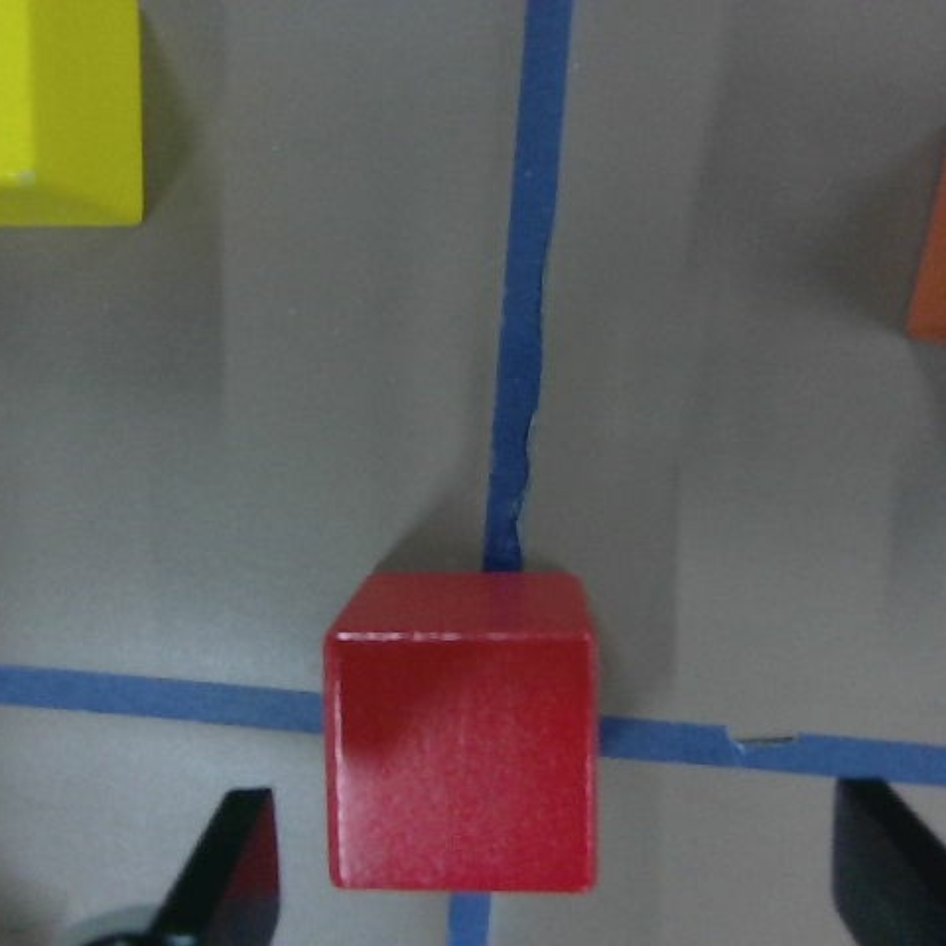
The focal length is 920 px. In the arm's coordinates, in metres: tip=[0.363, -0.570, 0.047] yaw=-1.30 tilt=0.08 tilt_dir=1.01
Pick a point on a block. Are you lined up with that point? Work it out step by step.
Block: at (462, 732)
Where the gripper would land: (547, 788)
Gap right in the picture ≈ -0.016 m
Gap up in the picture ≈ 0.011 m
Picture right, in the arm's axes = (cos(yaw), sin(yaw)) = (cos(-1.30), sin(-1.30)) = (0.267, -0.964)
Picture up, in the arm's axes = (-sin(yaw), cos(yaw)) = (0.964, 0.267)
Move = gap right × picture right + gap up × picture up = -0.016 × (0.267, -0.964) + 0.011 × (0.964, 0.267) = (0.006, 0.018) m
New position = tip + move = (0.363, -0.570) + (0.006, 0.018) = (0.369, -0.552) m
Length of the move = √(0.006² + 0.018²) = 0.019 m
Lined up (within 0.02 m)? 0.019 < 0.02, so yes
